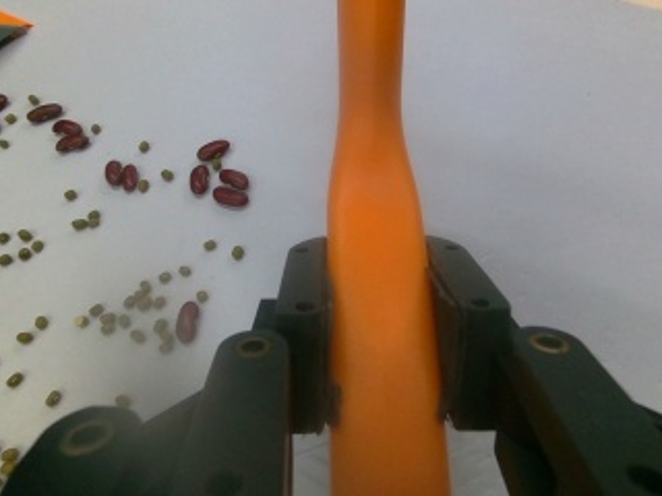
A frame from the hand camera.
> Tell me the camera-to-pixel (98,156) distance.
22.1 centimeters
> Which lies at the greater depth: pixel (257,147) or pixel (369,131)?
pixel (257,147)
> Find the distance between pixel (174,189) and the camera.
20.8 centimeters
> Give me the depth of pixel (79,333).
17.6 centimeters
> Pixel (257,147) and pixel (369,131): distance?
13.5 centimeters
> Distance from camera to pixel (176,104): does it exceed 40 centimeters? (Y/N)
N
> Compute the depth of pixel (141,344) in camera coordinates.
17.2 centimeters
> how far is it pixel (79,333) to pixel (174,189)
7.4 centimeters
